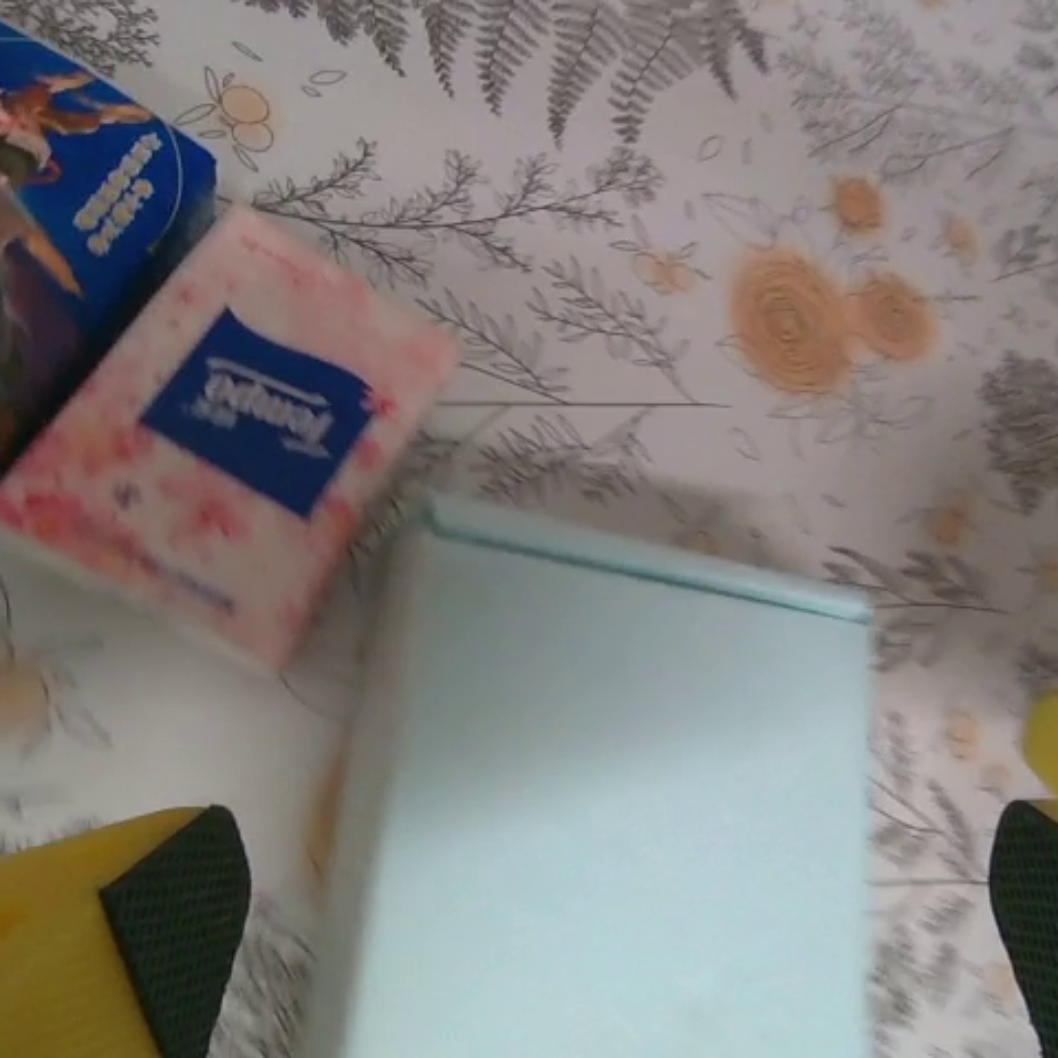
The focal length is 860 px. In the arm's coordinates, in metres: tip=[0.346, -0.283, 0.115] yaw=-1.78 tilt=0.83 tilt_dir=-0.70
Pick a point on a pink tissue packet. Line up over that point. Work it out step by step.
Pink tissue packet: pixel (217, 463)
Going straight down, the gripper lands at: (461, 815)
Gap right in the image ≈ -0.042 m
Gap up in the image ≈ 0.060 m
Image right, in the arm's axes = (cos(yaw), sin(yaw)) = (cos(-1.78), sin(-1.78)) = (-0.208, -0.978)
Image up, in the arm's axes = (-sin(yaw), cos(yaw)) = (0.978, -0.208)
Move = gap right · image right + gap up · image up = -0.042 · (-0.208, -0.978) + 0.060 · (0.978, -0.208) = (0.067, 0.029) m
New position = tip + move = (0.346, -0.283) + (0.067, 0.029) = (0.413, -0.254) m
Length of the move = √(0.067² + 0.029²) = 0.073 m
Already lined up (within 0.02 m)? 0.073 ≥ 0.02, so no
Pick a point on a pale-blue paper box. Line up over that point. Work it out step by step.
Pale-blue paper box: pixel (616, 816)
Going straight down, the gripper lands at: (461, 815)
Gap right in the image ≈ 0.029 m
Gap up in the image ≈ -0.001 m
Image right, in the arm's axes = (cos(yaw), sin(yaw)) = (cos(-1.78), sin(-1.78)) = (-0.208, -0.978)
Image up, in the arm's axes = (-sin(yaw), cos(yaw)) = (0.978, -0.208)
Move = gap right · image right + gap up · image up = 0.029 · (-0.208, -0.978) + (-0.001) · (0.978, -0.208) = (-0.007, -0.028) m
New position = tip + move = (0.346, -0.283) + (-0.007, -0.028) = (0.339, -0.311) m
Length of the move = √((-0.007)² + (-0.028)²) = 0.029 m
Already lined up (within 0.02 m)? 0.029 ≥ 0.02, so no
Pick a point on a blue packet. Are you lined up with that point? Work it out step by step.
Blue packet: pixel (20, 221)
Going straight down, the gripper lands at: (461, 815)
Gap right in the image ≈ -0.076 m
Gap up in the image ≈ 0.098 m
Image right, in the arm's axes = (cos(yaw), sin(yaw)) = (cos(-1.78), sin(-1.78)) = (-0.208, -0.978)
Image up, in the arm's axes = (-sin(yaw), cos(yaw)) = (0.978, -0.208)
Move = gap right · image right + gap up · image up = -0.076 · (-0.208, -0.978) + 0.098 · (0.978, -0.208) = (0.112, 0.054) m
New position = tip + move = (0.346, -0.283) + (0.112, 0.054) = (0.458, -0.229) m
Length of the move = √(0.112² + 0.054²) = 0.124 m
Lined up (within 0.02 m)? 0.124 ≥ 0.02, so no
